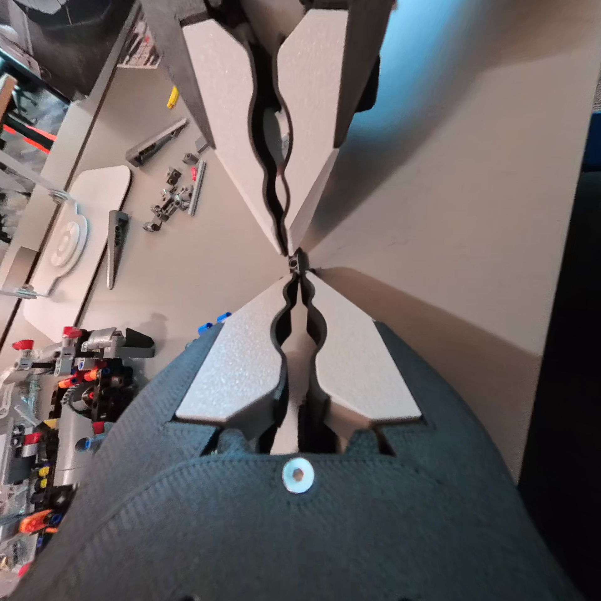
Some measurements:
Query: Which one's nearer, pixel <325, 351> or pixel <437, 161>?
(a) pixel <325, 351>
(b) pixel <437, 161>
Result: a
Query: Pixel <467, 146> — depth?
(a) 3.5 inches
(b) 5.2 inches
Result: b
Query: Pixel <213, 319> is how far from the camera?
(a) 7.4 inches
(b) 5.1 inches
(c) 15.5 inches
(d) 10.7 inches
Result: a
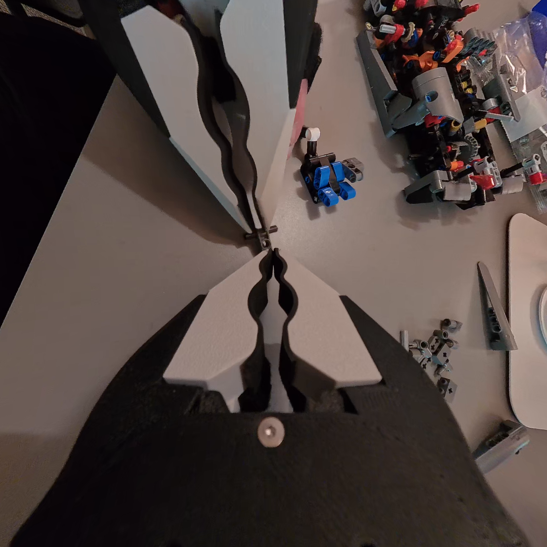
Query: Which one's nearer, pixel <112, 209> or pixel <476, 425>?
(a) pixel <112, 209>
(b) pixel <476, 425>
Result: a
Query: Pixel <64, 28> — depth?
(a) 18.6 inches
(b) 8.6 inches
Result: b
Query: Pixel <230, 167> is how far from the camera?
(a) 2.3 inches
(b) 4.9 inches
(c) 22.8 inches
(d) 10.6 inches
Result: b
